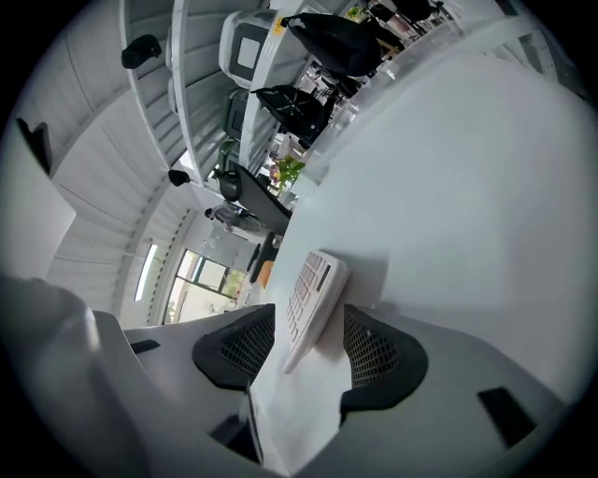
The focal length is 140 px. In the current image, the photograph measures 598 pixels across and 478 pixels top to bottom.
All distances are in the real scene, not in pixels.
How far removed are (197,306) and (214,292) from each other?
27.29 inches

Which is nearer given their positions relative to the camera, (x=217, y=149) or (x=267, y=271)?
(x=217, y=149)

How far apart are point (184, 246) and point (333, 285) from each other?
4.58 meters

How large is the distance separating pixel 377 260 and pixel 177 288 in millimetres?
5083

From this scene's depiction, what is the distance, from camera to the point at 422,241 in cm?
9.5

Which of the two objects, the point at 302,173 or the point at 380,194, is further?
the point at 302,173

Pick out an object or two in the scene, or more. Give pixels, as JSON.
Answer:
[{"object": "calculator", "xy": [311, 297]}]

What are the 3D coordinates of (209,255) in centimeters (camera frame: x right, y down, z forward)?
(-259.7, 48.7, 350.1)

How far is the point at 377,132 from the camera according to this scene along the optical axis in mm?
219

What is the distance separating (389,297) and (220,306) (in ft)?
15.64

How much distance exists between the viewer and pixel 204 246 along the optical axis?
3461mm

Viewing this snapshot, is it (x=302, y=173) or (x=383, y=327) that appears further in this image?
(x=302, y=173)

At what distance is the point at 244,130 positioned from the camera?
53.0cm

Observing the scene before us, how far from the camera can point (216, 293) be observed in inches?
143.52

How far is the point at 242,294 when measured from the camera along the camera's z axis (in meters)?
3.67

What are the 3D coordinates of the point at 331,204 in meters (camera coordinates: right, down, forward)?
(0.057, -0.067, 0.277)

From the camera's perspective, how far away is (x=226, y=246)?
3.67 metres

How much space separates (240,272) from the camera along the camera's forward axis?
3825mm
